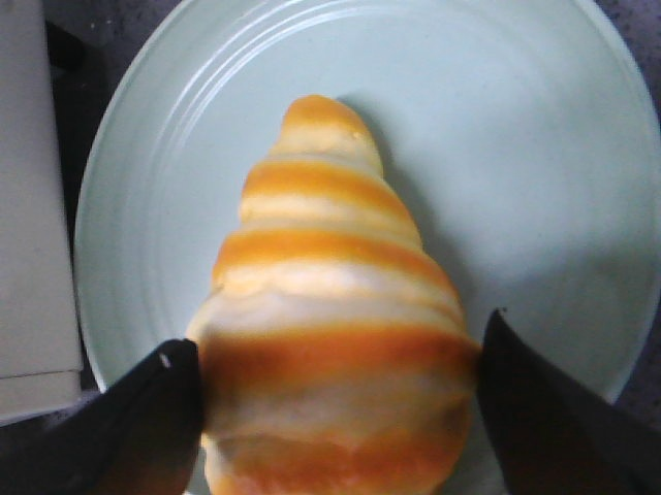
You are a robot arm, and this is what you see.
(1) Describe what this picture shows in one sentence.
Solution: A spiral, horn-shaped bread roll with golden-brown stripes is between two dark gripper fingers over a pale round plate on a dark surface, with a light grey object at the left.
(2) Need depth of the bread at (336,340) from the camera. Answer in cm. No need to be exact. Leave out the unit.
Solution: 11
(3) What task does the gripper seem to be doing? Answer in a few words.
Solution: Picking up or placing bread
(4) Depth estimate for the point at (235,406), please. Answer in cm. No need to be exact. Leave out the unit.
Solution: 11
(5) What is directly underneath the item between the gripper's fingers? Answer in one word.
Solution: Plate
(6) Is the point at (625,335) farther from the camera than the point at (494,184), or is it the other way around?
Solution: point at (494,184)
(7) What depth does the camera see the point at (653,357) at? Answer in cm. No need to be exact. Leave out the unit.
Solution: 14
